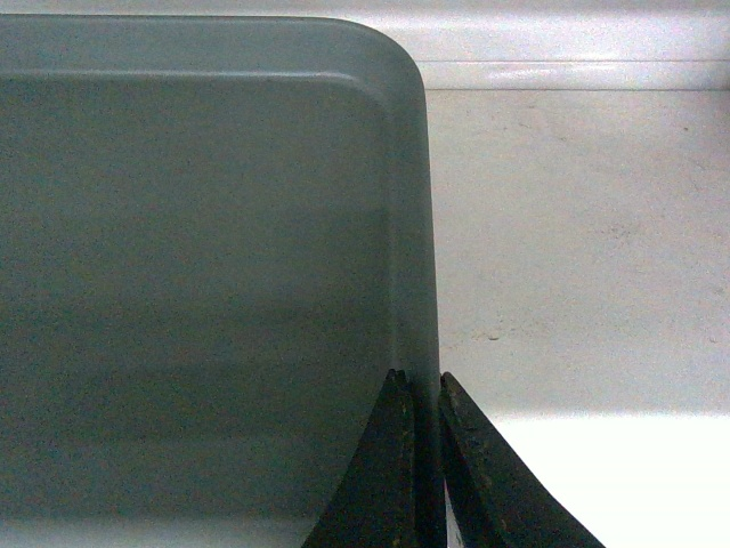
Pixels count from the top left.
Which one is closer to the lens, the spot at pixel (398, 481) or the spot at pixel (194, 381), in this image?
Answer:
The spot at pixel (398, 481)
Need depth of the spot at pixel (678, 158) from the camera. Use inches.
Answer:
Approx. 10.7 in
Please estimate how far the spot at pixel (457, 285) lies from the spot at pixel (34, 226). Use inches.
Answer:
Approx. 6.5 in
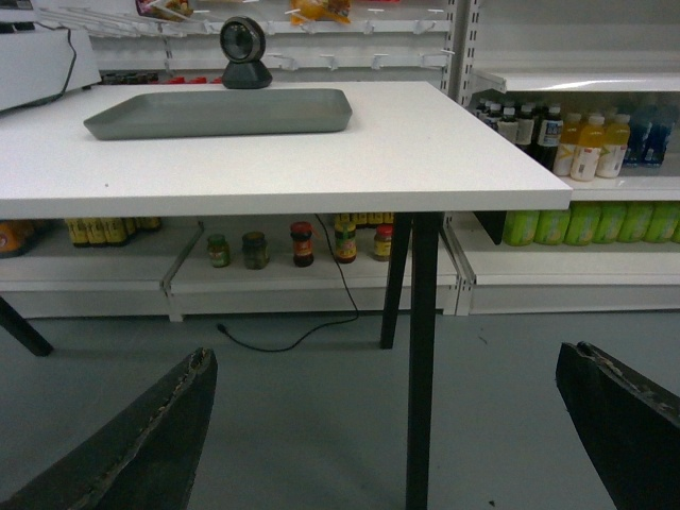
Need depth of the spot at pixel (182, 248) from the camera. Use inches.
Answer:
Approx. 58.5 in
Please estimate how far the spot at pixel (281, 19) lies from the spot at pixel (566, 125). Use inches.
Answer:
Approx. 36.7 in
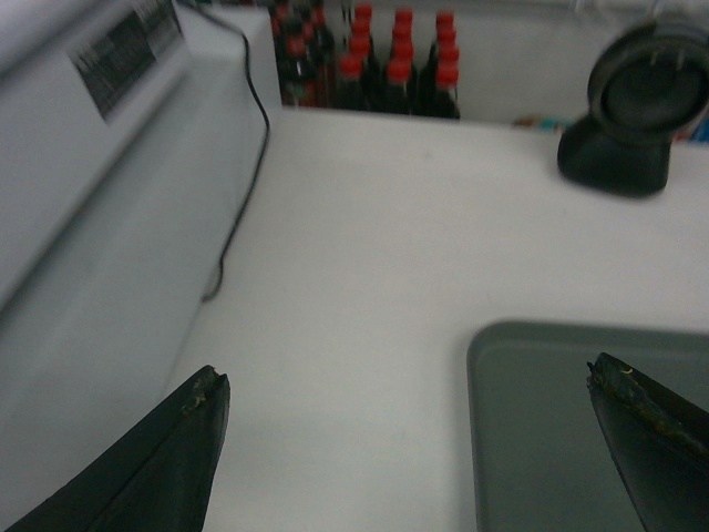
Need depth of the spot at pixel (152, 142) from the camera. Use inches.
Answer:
Approx. 10.7 in
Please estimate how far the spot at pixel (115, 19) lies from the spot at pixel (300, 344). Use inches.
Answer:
Approx. 8.4 in
